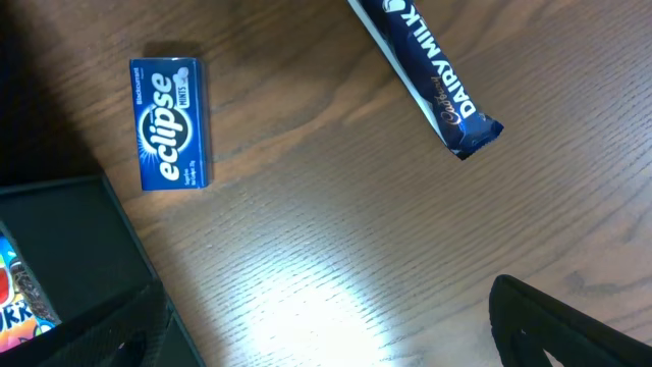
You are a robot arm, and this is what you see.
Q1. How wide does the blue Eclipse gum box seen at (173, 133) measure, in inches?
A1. approx. 1.6 in

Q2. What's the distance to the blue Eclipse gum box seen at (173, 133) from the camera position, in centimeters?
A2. approx. 19.5 cm

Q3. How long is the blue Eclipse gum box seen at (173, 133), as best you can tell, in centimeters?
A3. approx. 7.5 cm

